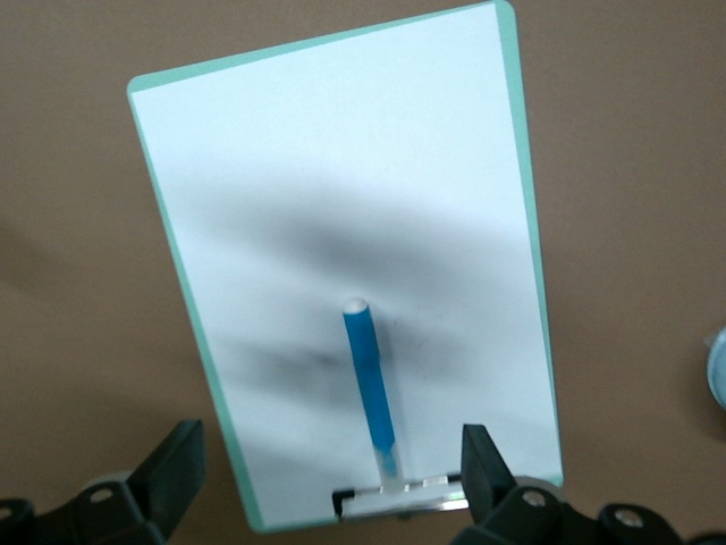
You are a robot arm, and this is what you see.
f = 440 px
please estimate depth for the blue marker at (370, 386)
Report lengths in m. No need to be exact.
0.28 m
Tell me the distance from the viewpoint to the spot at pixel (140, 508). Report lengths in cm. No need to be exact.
11 cm
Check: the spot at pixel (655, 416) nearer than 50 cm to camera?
yep
